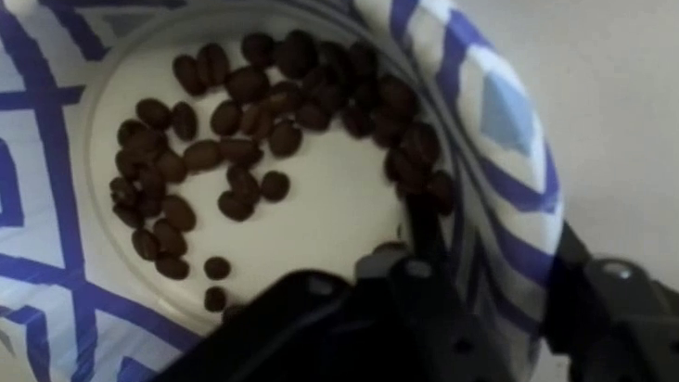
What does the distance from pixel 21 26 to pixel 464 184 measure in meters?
0.099

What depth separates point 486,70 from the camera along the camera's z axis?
0.393ft

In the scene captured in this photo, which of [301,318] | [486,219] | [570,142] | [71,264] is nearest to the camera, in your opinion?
[301,318]

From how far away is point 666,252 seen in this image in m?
0.169

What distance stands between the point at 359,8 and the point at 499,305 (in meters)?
0.067

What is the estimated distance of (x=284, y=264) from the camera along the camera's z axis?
0.614 ft

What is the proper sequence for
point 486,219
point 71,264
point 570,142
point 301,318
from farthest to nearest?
1. point 71,264
2. point 570,142
3. point 486,219
4. point 301,318

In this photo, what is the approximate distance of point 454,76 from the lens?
0.121 m

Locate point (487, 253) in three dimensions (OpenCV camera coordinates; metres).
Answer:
(0.031, 0.013, 0.143)

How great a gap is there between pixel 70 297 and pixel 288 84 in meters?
0.082

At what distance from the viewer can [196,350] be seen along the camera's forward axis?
10.4 centimetres

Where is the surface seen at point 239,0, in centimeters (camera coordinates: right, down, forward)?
(-2.2, -4.2, 15.1)

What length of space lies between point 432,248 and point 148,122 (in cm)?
7.9

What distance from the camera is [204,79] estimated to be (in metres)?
0.166

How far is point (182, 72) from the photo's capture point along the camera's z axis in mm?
168

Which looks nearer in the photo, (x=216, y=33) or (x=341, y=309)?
(x=341, y=309)

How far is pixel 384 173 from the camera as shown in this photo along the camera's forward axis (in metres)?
0.170

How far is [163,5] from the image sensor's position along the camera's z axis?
15.2cm

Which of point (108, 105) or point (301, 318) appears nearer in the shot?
point (301, 318)

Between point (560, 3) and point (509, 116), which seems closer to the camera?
point (509, 116)

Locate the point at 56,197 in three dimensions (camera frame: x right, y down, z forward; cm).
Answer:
(-7.4, 0.2, 17.9)

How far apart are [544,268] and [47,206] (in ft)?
0.407

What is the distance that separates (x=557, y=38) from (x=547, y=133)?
0.023 metres
